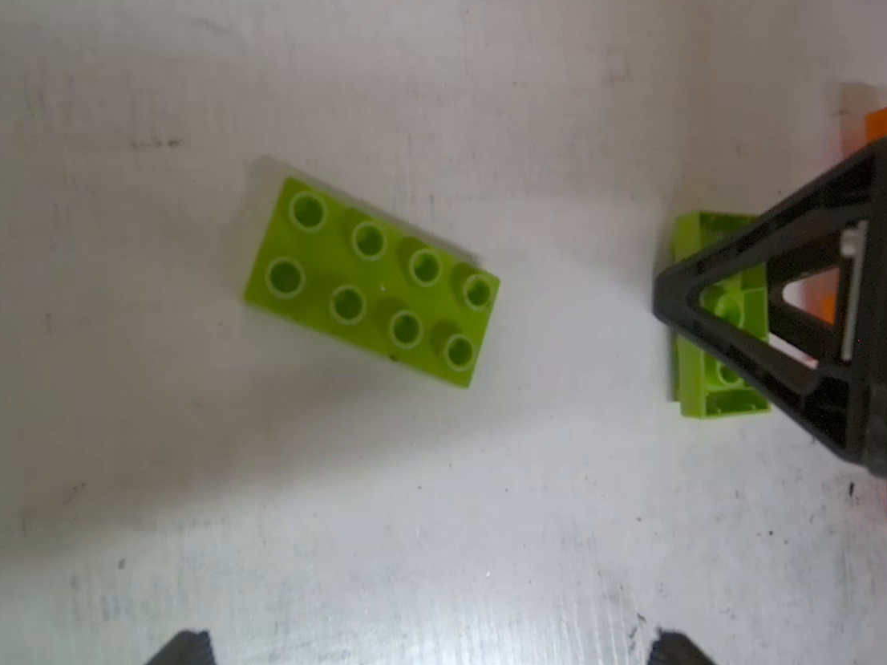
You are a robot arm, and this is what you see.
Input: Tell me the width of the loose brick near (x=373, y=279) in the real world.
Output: approx. 1.3in
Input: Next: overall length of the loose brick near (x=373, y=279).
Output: approx. 2.5in
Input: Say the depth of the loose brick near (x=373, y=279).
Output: approx. 5.5in
